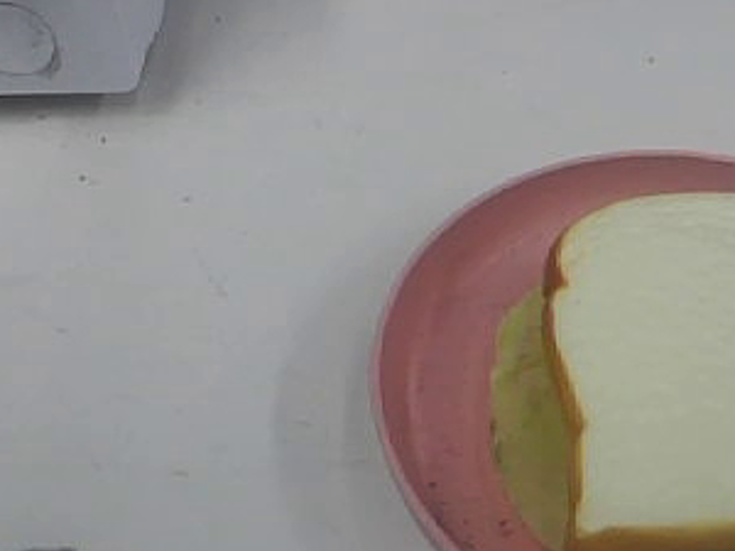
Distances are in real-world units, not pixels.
(1) Find the distance between point [697, 35] and point [584, 476].
Solution: 281 mm.
(2) What's the z-distance of point [466, 106] from the camera?
Solution: 534 mm.
(3) Depth check: is point [211, 346] in front of point [542, 84] from the camera's point of view? Reply YES or NO.
Solution: YES.
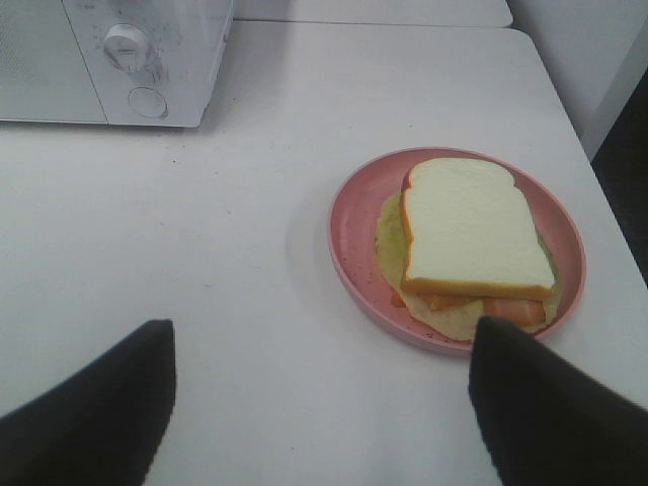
(4) Find the distance between point [427, 370] and point [419, 389].
Solution: 16 mm.
(5) What's the z-distance of point [67, 324] from the camera?
Solution: 391 mm.
(6) Depth check: is point [502, 435] in front of point [277, 255] from the camera's point of view? Reply YES or NO.
Solution: YES.
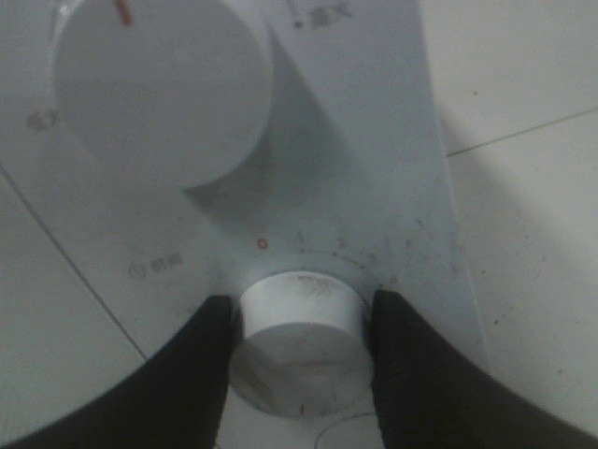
(7) Find the distance between point [167, 278] and point [325, 348].
Solution: 44 mm.
(8) What's the z-distance of point [128, 138] from the camera?
Solution: 84 mm.
(9) Depth check: is point [511, 27] in front of point [167, 278] from the camera's point of view? Reply YES or NO.
Solution: NO.
